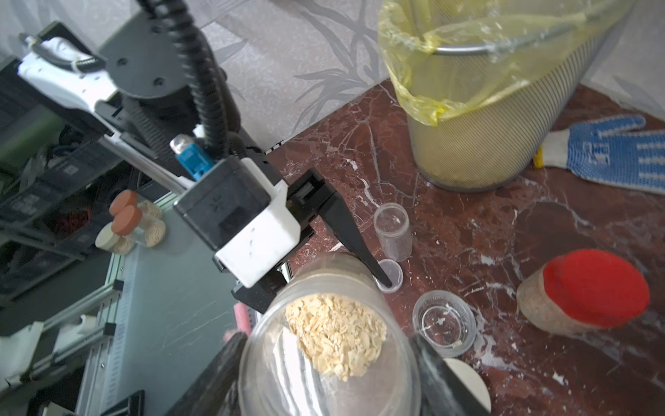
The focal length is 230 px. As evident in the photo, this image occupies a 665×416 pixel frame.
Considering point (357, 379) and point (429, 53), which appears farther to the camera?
point (429, 53)

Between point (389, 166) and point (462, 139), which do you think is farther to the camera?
point (389, 166)

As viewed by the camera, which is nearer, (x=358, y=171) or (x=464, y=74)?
(x=464, y=74)

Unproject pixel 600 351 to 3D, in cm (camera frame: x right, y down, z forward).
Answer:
(35.6, 17.1, 30.1)

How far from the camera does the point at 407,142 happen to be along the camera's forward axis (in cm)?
56.7

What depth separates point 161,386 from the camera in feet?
1.635

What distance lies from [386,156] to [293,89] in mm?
368

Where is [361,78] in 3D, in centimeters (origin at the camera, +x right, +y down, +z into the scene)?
(11.9, -40.0, 76.4)

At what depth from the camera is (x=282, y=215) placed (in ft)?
0.343

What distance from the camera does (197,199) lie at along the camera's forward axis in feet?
0.301

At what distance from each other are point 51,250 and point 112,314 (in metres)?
2.515

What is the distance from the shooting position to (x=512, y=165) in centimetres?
38.9

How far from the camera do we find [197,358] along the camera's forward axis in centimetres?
49.7

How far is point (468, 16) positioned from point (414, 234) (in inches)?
14.27

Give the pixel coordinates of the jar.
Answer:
(324, 382)

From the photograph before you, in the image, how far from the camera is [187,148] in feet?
0.335

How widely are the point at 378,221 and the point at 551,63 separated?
0.250 meters

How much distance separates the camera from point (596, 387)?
0.947 ft
